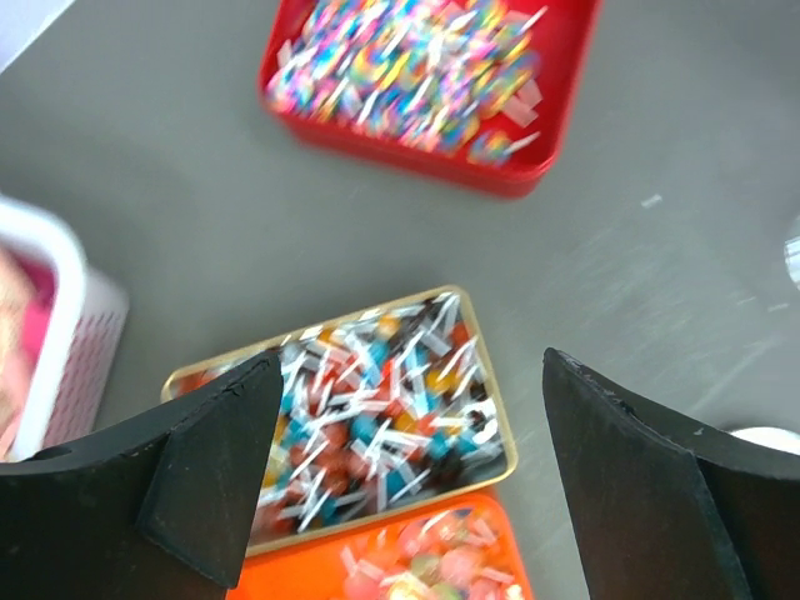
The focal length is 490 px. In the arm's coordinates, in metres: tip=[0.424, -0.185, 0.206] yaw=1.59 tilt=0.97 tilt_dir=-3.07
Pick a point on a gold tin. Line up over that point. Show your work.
Gold tin: at (473, 330)
Going straight down, the gripper lands at: (431, 356)
Gap right in the picture ~ 0.027 m
Gap up in the picture ~ 0.016 m
Picture right, in the arm's axes = (cos(yaw), sin(yaw)) = (cos(1.59), sin(1.59)) = (-0.019, 1.000)
Picture up, in the arm's axes = (-sin(yaw), cos(yaw)) = (-1.000, -0.019)
Move = gap right * picture right + gap up * picture up = 0.027 * (-0.019, 1.000) + 0.016 * (-1.000, -0.019) = (-0.017, 0.027) m
Goal = tip + move = (0.424, -0.185) + (-0.017, 0.027) = (0.407, -0.158) m
Length of the move = sqrt((-0.017)**2 + 0.027**2) = 0.032 m
Lined up already (within 0.02 m)? 0.032 >= 0.02, so no
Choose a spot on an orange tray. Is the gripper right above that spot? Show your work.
Orange tray: at (306, 571)
Going straight down, the gripper lands at: (431, 356)
Gap right in the picture ~ -0.085 m
Gap up in the picture ~ -0.145 m
Picture right, in the arm's axes = (cos(yaw), sin(yaw)) = (cos(1.59), sin(1.59)) = (-0.019, 1.000)
Picture up, in the arm's axes = (-sin(yaw), cos(yaw)) = (-1.000, -0.019)
Move = gap right * picture right + gap up * picture up = -0.085 * (-0.019, 1.000) + (-0.145) * (-1.000, -0.019) = (0.147, -0.082) m
Goal = tip + move = (0.424, -0.185) + (0.147, -0.082) = (0.571, -0.267) m
Length of the move = sqrt(0.147**2 + (-0.082)**2) = 0.168 m
Lined up (within 0.02 m)? 0.168 >= 0.02, so no
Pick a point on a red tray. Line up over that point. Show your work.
Red tray: at (563, 34)
Going straight down, the gripper lands at: (431, 356)
Gap right in the picture ~ 0.091 m
Gap up in the picture ~ 0.217 m
Picture right, in the arm's axes = (cos(yaw), sin(yaw)) = (cos(1.59), sin(1.59)) = (-0.019, 1.000)
Picture up, in the arm's axes = (-sin(yaw), cos(yaw)) = (-1.000, -0.019)
Move = gap right * picture right + gap up * picture up = 0.091 * (-0.019, 1.000) + 0.217 * (-1.000, -0.019) = (-0.219, 0.087) m
Goal = tip + move = (0.424, -0.185) + (-0.219, 0.087) = (0.205, -0.098) m
Length of the move = sqrt((-0.219)**2 + 0.087**2) = 0.236 m
Lined up already (within 0.02 m)? 0.236 >= 0.02, so no
